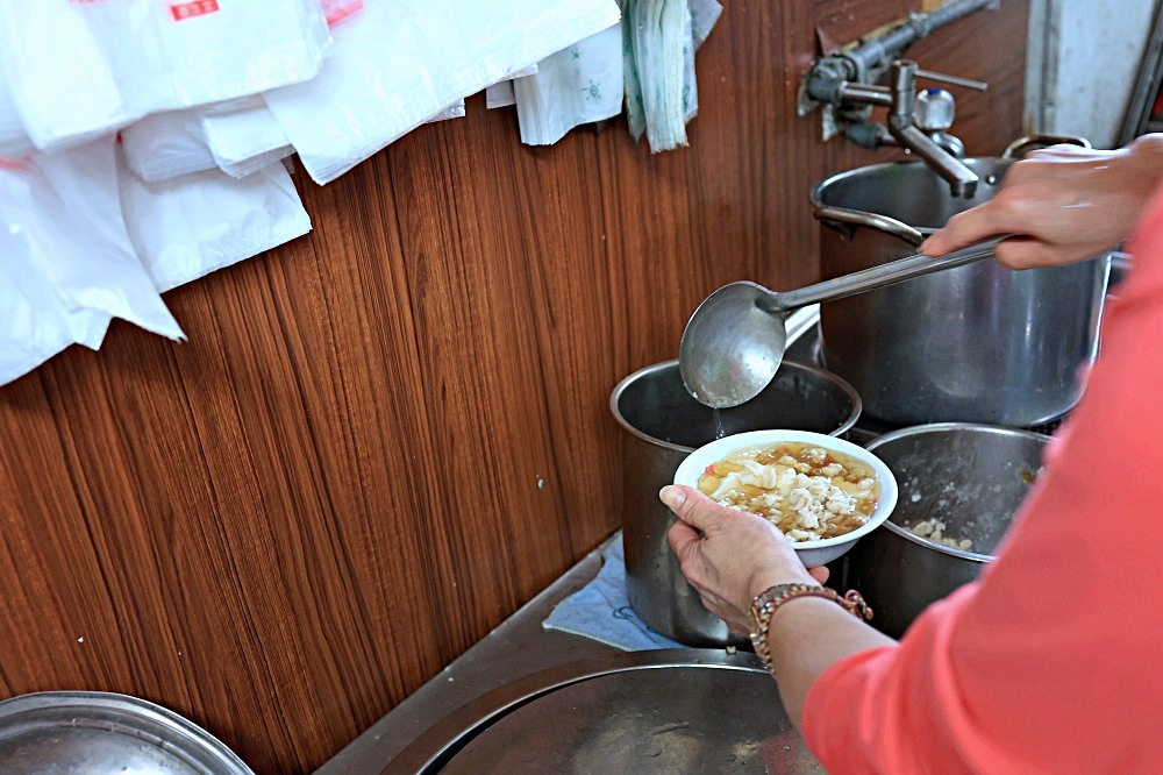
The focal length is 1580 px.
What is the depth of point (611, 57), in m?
1.177
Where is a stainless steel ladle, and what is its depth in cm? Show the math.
Position in the image: (760, 321)
Opposite edges: (680, 368), (1008, 235)
Size in the image = √((1008 − 680)² + (368 − 235)²) = 354 px
Physical size ≈ 26.6 cm
Depth = focal length × physical size / size in the image = 1580 × 26.6 / 354 = 118.7 cm
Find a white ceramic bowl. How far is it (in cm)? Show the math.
Position in the image: (821, 440)
Opposite edges: (700, 447), (891, 512)
Size in the image = √((891 − 700)² + (512 − 447)²) = 202 px
Physical size ≈ 13.9 cm
Depth = focal length × physical size / size in the image = 1580 × 13.9 / 202 = 108.7 cm
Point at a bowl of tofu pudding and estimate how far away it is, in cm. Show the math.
Position in the image: (798, 486)
Opposite edges: (686, 459), (891, 510)
Size in the image = √((891 − 686)² + (510 − 459)²) = 211 px
Physical size ≈ 14.5 cm
Depth = focal length × physical size / size in the image = 1580 × 14.5 / 211 = 108.6 cm
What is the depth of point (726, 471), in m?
1.102
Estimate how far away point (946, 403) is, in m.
1.322
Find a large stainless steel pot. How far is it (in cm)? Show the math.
Position in the image: (948, 312)
Opposite edges: (811, 198), (1074, 403)
Size in the image = √((1074 − 811)² + (403 − 198)²) = 333 px
Physical size ≈ 27.6 cm
Depth = focal length × physical size / size in the image = 1580 × 27.6 / 333 = 131.0 cm
